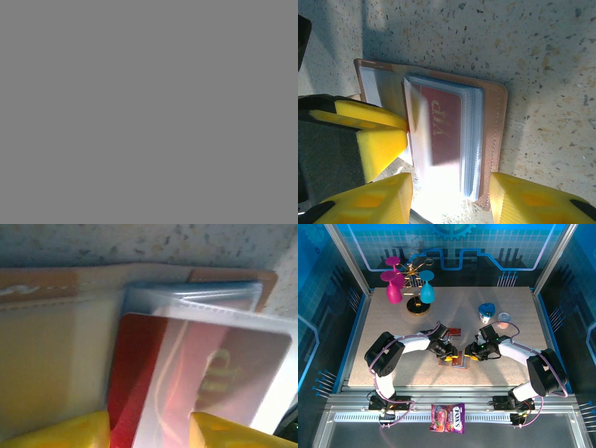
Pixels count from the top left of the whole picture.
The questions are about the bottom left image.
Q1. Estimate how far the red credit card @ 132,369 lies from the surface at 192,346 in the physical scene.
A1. 2 centimetres

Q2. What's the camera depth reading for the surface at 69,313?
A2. I'd estimate 7 centimetres.

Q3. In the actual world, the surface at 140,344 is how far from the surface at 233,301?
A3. About 4 centimetres.

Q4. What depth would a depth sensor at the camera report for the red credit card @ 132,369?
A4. I'd say 9 centimetres.

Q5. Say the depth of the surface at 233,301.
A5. The surface at 233,301 sits about 10 centimetres away.

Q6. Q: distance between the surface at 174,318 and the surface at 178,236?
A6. My estimate is 3 centimetres.

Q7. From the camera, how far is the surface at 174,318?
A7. Roughly 8 centimetres from the viewpoint.

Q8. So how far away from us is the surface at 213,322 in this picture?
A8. The surface at 213,322 sits about 9 centimetres away.

